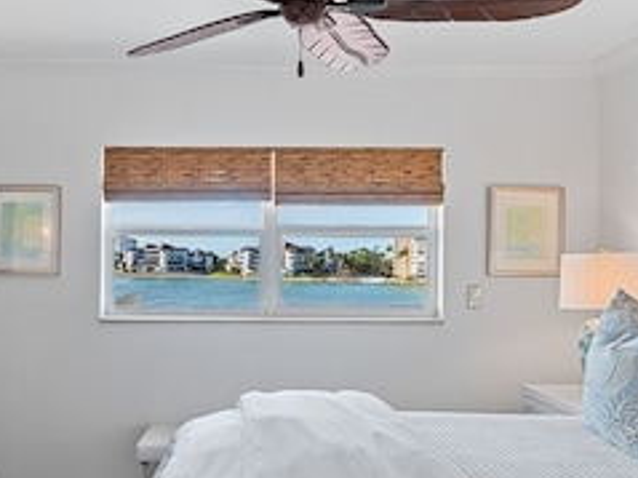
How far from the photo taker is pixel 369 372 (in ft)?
12.3

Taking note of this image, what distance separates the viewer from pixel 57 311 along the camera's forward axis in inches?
139

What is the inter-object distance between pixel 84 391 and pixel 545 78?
9.92 ft

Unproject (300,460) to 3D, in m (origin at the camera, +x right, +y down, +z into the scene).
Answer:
(-0.06, 0.54, 1.64)

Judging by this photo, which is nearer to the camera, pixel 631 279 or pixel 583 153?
pixel 631 279

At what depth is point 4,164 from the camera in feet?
11.5

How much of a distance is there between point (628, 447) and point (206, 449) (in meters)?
1.30

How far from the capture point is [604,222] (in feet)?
12.6

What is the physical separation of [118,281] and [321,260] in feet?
3.75

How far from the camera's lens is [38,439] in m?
3.49

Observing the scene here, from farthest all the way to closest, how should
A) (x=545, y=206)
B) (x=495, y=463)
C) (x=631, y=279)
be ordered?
(x=545, y=206)
(x=631, y=279)
(x=495, y=463)

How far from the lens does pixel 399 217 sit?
3880 mm

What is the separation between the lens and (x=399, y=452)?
1.74 meters

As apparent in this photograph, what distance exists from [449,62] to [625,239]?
1270mm

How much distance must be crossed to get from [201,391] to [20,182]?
150 centimetres

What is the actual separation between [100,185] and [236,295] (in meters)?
0.96

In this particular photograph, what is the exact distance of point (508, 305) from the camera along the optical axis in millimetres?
3844

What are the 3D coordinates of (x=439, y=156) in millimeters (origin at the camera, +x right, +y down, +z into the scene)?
(623, -450, 3835)

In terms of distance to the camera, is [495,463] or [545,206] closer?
[495,463]

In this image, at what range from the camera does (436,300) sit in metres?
3.87

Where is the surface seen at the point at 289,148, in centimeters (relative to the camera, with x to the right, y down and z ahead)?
(-19, -49, 372)

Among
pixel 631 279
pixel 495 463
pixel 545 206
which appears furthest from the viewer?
pixel 545 206
